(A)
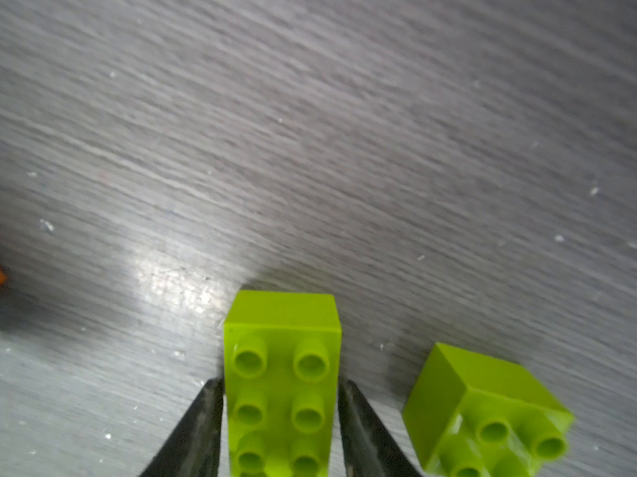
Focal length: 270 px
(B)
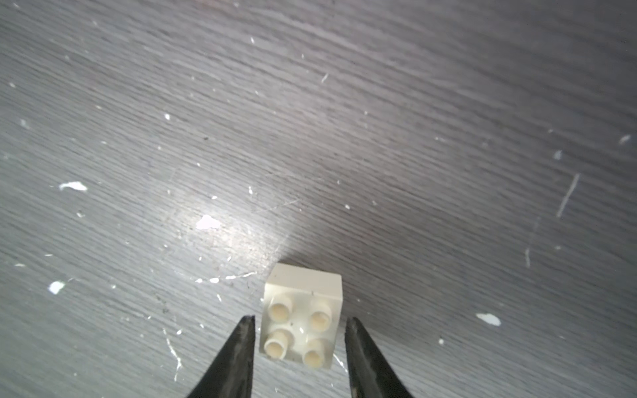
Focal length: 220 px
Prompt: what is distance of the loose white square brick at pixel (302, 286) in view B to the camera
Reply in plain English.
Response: 9 centimetres.

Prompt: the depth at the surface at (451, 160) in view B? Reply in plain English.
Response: Estimated at 9 centimetres.

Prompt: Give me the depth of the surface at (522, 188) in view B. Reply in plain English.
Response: Somewhere near 9 centimetres.

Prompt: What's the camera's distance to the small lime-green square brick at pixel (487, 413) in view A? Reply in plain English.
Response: 8 centimetres, roughly.

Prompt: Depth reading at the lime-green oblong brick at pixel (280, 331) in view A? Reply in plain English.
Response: I'd estimate 7 centimetres.

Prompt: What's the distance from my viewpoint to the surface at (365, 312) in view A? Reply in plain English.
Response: Depth: 9 centimetres.

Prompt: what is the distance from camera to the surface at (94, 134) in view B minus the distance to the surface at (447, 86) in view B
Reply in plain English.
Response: Just about 2 centimetres.

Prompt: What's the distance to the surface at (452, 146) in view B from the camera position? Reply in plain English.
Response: Its depth is about 9 centimetres.

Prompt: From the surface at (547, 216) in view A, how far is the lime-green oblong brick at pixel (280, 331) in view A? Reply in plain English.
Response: Just about 8 centimetres.

